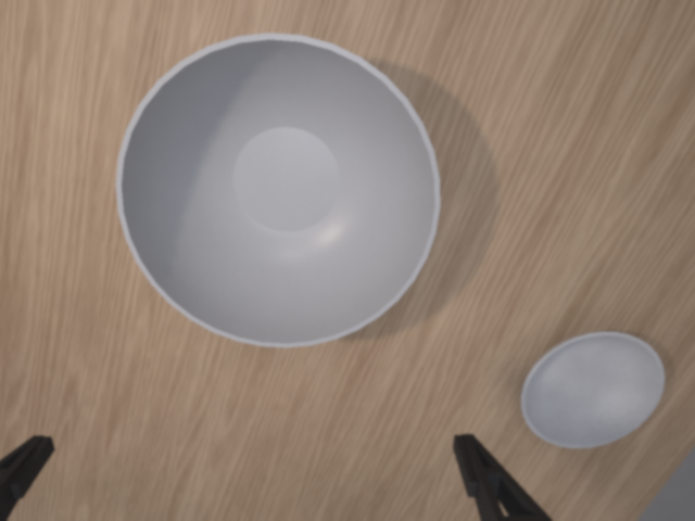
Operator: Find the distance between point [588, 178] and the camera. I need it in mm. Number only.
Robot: 357
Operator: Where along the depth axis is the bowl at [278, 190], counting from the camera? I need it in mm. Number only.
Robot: 345
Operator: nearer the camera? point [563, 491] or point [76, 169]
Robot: point [76, 169]
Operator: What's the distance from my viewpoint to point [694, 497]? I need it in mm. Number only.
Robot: 1792
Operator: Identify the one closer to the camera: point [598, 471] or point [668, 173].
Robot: point [668, 173]
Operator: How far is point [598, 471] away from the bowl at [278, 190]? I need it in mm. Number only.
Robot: 380
